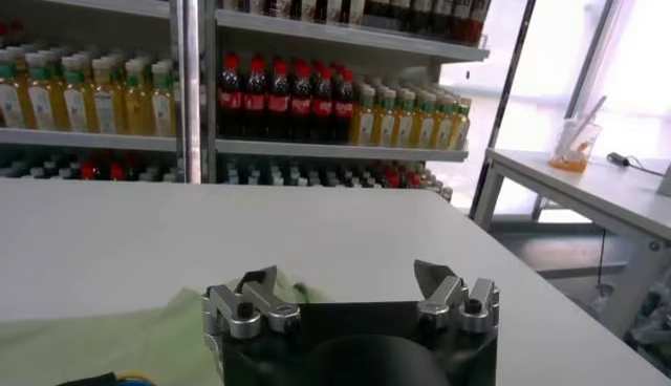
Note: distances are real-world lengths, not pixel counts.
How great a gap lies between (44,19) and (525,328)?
1556 mm

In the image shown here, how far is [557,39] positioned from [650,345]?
61.35 inches

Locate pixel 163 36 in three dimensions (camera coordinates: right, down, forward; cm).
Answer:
(-62.6, -57.0, 122.3)

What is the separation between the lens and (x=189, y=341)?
0.928ft

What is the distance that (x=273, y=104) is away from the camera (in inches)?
42.17

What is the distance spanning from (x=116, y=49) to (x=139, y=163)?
38.7 cm

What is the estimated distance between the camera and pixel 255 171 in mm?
1269

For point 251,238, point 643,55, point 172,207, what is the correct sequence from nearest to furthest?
point 251,238, point 172,207, point 643,55

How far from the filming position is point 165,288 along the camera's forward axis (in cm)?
33.8

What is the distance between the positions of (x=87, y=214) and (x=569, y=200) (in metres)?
1.006

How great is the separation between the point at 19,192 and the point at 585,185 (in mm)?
1123

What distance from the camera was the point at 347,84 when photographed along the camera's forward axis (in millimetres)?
1106

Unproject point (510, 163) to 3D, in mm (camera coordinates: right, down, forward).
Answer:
(513, -102, 1041)

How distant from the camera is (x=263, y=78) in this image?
1055mm

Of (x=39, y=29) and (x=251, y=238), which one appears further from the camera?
(x=39, y=29)

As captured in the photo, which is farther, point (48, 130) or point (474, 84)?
point (474, 84)

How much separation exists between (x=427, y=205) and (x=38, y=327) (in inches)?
20.93

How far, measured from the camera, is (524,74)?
6.345 ft

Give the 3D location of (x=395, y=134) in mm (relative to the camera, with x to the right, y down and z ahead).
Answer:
(195, -216, 1206)

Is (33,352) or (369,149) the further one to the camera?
(369,149)

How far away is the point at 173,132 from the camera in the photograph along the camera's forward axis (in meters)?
1.021

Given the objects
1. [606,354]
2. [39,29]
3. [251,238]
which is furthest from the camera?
[39,29]

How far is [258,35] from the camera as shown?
125.6cm
